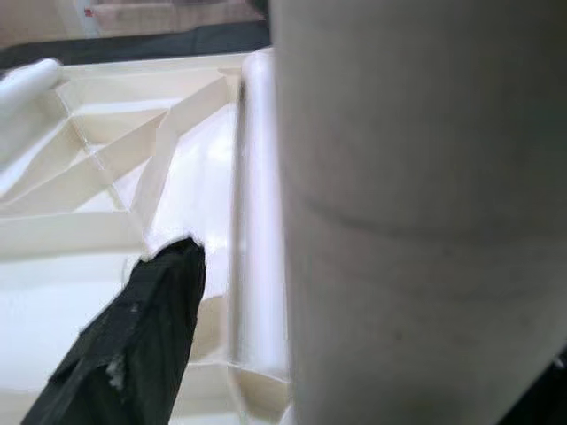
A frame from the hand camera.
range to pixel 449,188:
0.046 metres.
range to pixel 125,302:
0.068 metres.
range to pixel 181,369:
0.079 metres.
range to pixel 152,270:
0.078 metres.
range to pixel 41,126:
0.352 metres.
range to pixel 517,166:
0.044 metres.
